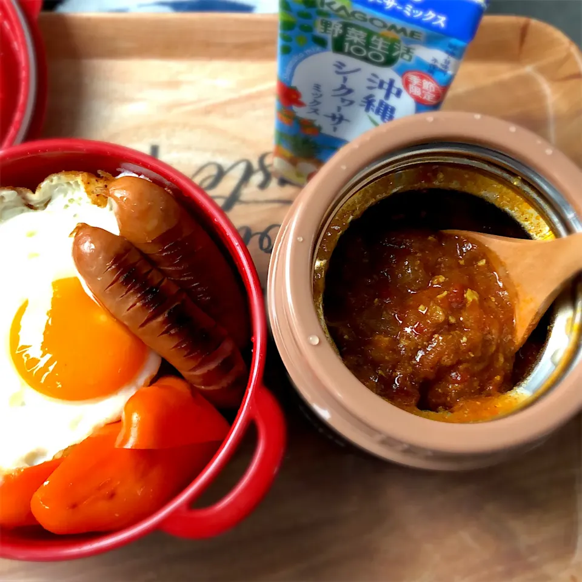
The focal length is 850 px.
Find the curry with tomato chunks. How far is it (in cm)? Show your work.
Position in the image: (427, 306)
Edge pixels: (385, 199), (468, 421)
Span in pixels = sqrt((468 - 385)^2 + (421 - 199)^2) = 237 px
Physical span: about 6.9 cm
Depth = focal length * physical span / span in pixels = 850 * 6.9 / 237 = 24.7 cm
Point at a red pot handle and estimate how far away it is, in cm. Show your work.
Position in the image: (247, 483)
Edge pixels: (197, 538), (283, 416)
Span in pixels = sqrt((283 - 197)^2 + (538 - 416)^2) = 149 px
Physical span: about 4.2 cm
Depth = focal length * physical span / span in pixels = 850 * 4.2 / 149 = 24.0 cm
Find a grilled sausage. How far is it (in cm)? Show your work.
Position in the image: (160, 313)
Edge pixels: (76, 231), (242, 393)
Span in pixels = sqrt((242 - 76)^2 + (393 - 231)^2) = 232 px
Physical span: about 6.8 cm
Depth = focal length * physical span / span in pixels = 850 * 6.8 / 232 = 24.9 cm
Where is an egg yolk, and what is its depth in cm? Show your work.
Position in the image: (76, 347)
Edge pixels: (11, 328), (140, 367)
Span in pixels = sqrt((140 - 11)^2 + (367 - 328)^2) = 135 px
Physical span: about 4.1 cm
Depth = focal length * physical span / span in pixels = 850 * 4.1 / 135 = 25.8 cm
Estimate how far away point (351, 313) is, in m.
0.247
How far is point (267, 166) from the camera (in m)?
0.302
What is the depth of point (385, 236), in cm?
25.9
